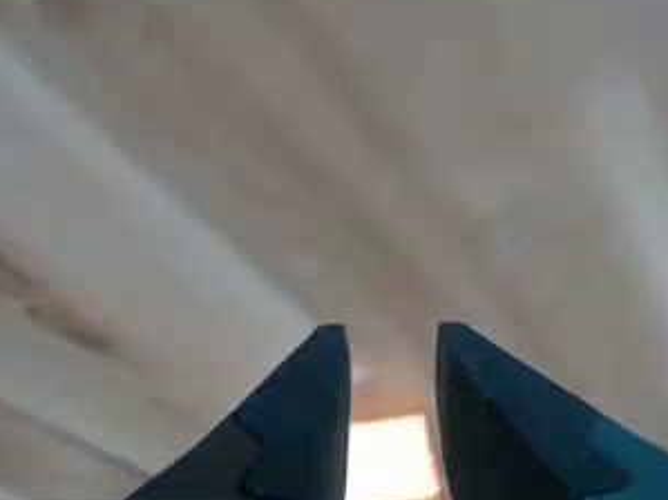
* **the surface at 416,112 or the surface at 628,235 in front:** The surface at 416,112.
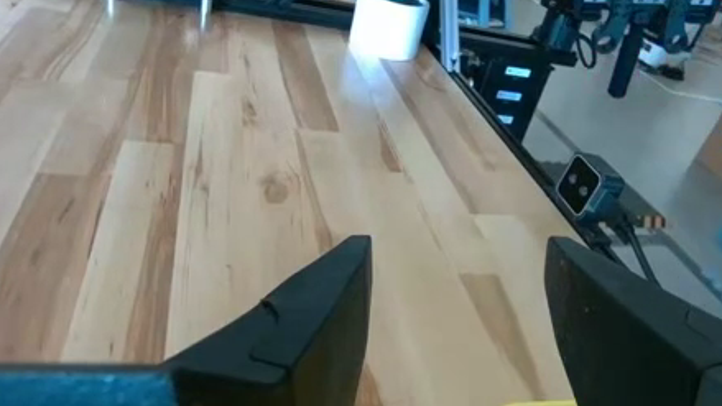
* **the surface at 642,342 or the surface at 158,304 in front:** The surface at 642,342.
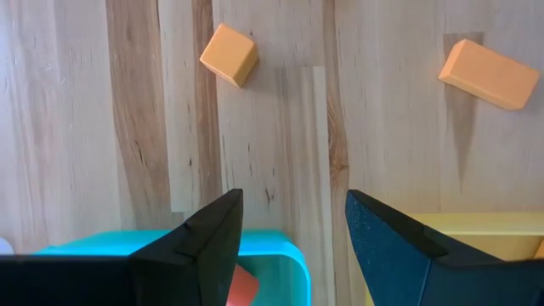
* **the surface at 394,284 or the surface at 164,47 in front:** The surface at 394,284.
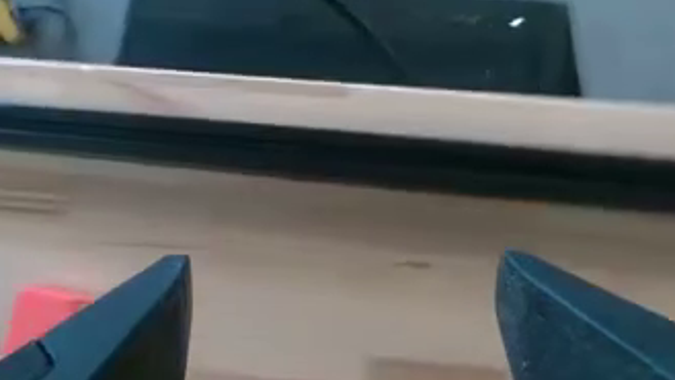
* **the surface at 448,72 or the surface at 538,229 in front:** The surface at 538,229.
